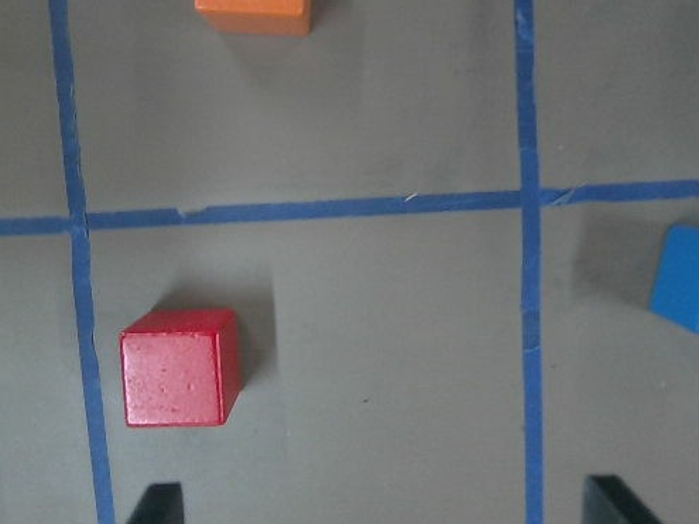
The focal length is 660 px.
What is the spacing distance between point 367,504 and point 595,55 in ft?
0.901

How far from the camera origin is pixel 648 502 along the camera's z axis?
37.8 cm

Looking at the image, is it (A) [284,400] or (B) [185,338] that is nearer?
(B) [185,338]

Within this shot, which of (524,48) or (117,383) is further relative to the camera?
(117,383)

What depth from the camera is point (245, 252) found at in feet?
1.172

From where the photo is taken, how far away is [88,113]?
0.346 metres

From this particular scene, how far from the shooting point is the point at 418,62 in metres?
0.344

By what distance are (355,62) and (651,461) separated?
0.275 meters

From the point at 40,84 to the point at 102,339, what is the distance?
0.142m

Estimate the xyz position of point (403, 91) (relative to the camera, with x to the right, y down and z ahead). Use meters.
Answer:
(0.028, -0.090, 0.346)

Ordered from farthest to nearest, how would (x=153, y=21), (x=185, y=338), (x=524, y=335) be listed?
(x=524, y=335) → (x=153, y=21) → (x=185, y=338)

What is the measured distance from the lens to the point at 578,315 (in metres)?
0.363

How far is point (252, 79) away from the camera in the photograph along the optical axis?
1.130 ft

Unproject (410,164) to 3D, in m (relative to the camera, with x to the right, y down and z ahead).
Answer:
(0.032, -0.052, 0.351)

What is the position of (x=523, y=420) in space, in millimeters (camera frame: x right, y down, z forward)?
(97, 88, 371)

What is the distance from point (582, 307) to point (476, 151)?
0.337 ft

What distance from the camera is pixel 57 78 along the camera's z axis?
0.344 metres

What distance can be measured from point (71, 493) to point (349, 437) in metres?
0.164

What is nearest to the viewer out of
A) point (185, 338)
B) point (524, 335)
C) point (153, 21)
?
point (185, 338)

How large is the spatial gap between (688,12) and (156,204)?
0.296 m

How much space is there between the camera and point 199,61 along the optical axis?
343mm

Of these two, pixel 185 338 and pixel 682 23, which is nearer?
pixel 185 338

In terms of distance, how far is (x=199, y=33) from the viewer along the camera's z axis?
34.1cm
